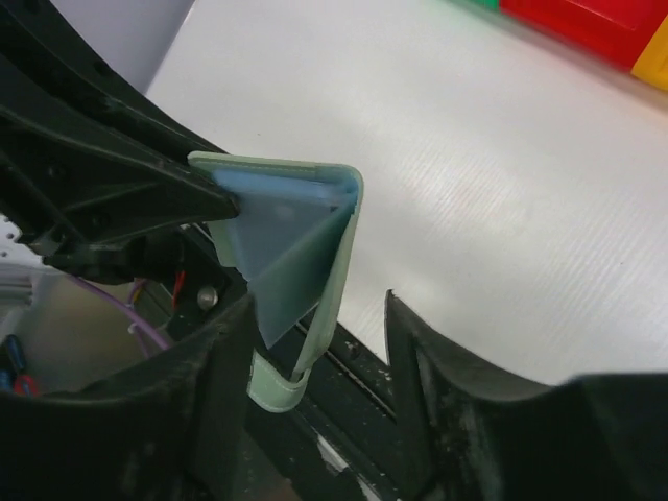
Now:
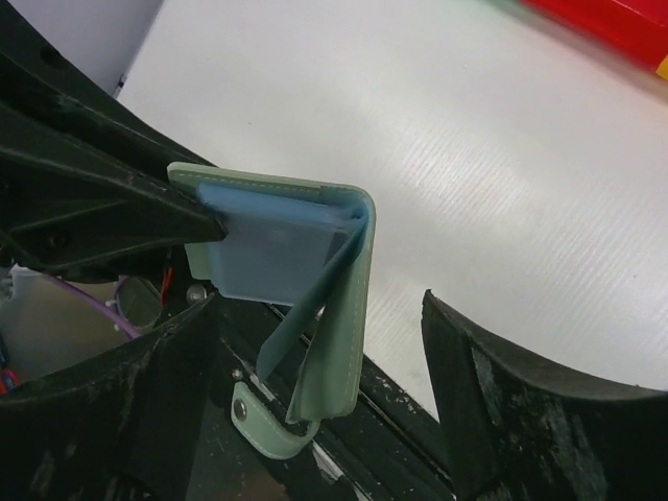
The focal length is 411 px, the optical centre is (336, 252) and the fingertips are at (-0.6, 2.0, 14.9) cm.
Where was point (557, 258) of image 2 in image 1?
[548, 249]
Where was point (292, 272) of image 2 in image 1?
[293, 246]
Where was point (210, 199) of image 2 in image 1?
[224, 182]
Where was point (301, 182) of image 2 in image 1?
[299, 163]
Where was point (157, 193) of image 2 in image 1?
[182, 175]
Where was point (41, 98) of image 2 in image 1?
[92, 101]
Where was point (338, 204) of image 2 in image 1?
[332, 181]
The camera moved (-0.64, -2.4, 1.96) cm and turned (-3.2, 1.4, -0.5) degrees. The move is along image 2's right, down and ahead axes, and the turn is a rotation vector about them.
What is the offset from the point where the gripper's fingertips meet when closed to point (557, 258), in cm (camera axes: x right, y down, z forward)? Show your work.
Same point in image 1: (548, 249)
Lens distortion: small
Without the rotation = (548, 249) rotated by (3.2, -1.4, 0.5) degrees = (536, 228)
Disparity in y = 228 − 258 = -30 px
Pixels from centre = 228 − 252 = -24 px
Depth = (focal length × move down − pixels from centre × move ahead) ÷ disparity = (411 × (-2.4) − (-24) × 1.96) ÷ (-30) = (-986.4 − (-47.04)) ÷ (-30) = -939.36 ÷ (-30) = 31.3 cm
Right of the camera ≈ 17.0 cm
Down from the camera ≈ 0.4 cm
From the fingertips = (right, down, depth) − fingertips = (17.0, 0.4, 31.3) − (-0.6, 2.0, 14.9) = (17.6, -1.6, 16.4) cm
Between the fingers? no
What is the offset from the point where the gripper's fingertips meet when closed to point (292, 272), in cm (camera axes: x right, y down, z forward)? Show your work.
Same point in image 1: (293, 246)
Lens distortion: small
Without the rotation = (293, 246) rotated by (3.2, -1.4, 0.5) degrees = (283, 223)
Disparity in y = 223 − 272 = -49 px
Pixels from centre = 223 − 252 = -29 px
Depth = (focal length × move down − pixels from centre × move ahead) ÷ disparity = (411 × (-2.4) − (-29) × 1.96) ÷ (-49) = (-986.4 − (-56.84)) ÷ (-49) = -929.56 ÷ (-49) = 19.0 cm
Right of the camera = (x − centre x) × depth ÷ focal length = (292 − 336) × 19.0 ÷ 411 = -2.0 cm
Down from the camera = (y − centre y) × depth ÷ focal length = (272 − 252) × 19.0 ÷ 411 = 0.9 cm
From the fingertips = (right, down, depth) − fingertips = (-2.0, 0.9, 19.0) − (-0.6, 2.0, 14.9) = (-1.4, -1.1, 4.1) cm
Between the fingers? no
